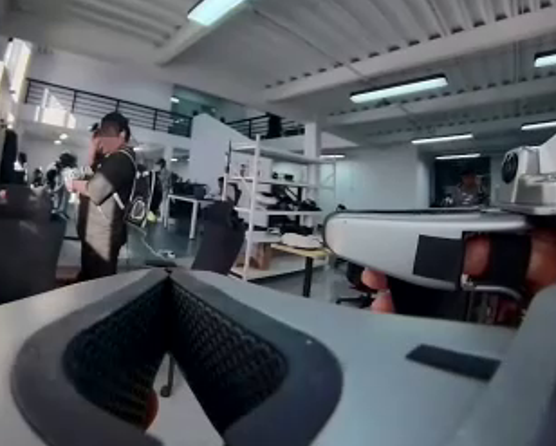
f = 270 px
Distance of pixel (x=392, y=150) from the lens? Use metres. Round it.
About 5.14 metres.

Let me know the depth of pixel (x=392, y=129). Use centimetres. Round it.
About 478 centimetres.

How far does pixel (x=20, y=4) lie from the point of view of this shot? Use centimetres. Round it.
About 115 centimetres.

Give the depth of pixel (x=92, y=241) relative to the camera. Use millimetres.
About 1548 millimetres.

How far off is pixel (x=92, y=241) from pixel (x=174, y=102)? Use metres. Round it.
About 3.48 metres.

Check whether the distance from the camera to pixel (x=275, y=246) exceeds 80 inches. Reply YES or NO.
YES.

